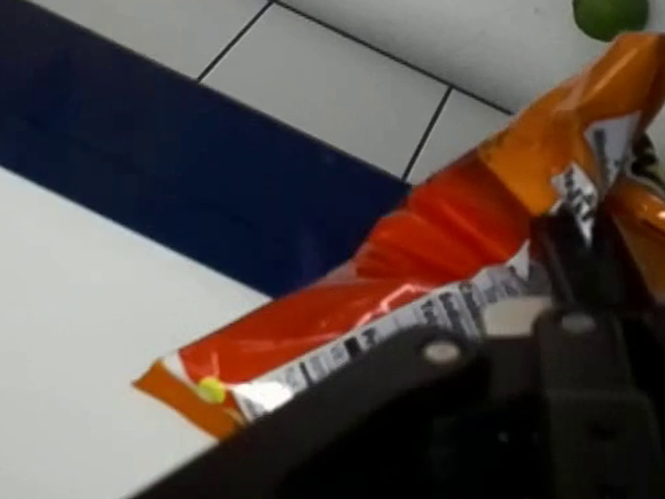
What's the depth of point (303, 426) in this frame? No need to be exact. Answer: 11 cm.
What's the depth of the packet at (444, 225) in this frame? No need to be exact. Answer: 17 cm.
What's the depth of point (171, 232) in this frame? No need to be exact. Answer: 28 cm.
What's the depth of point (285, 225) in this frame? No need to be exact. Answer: 30 cm.
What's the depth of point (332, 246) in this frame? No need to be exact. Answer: 30 cm.
